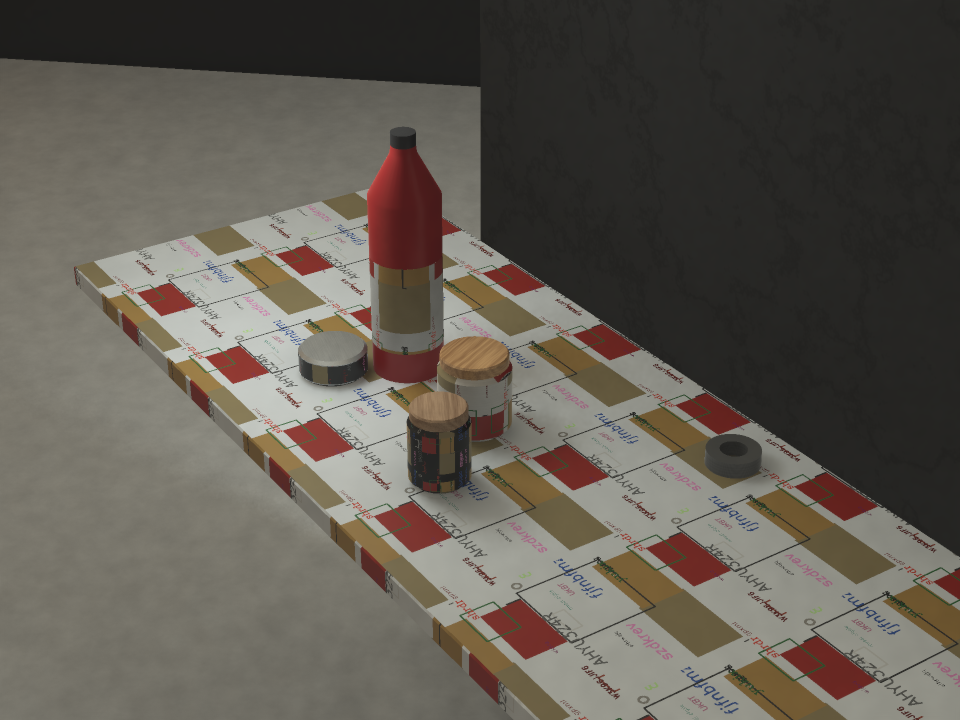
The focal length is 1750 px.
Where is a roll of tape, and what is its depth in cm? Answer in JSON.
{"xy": [730, 463], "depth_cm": 194.0}
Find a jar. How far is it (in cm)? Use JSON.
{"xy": [439, 442], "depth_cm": 188.3}
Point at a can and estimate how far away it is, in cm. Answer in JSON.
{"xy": [333, 358], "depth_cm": 211.3}
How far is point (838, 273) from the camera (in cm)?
211.0
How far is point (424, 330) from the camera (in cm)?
210.1
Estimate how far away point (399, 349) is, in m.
2.11
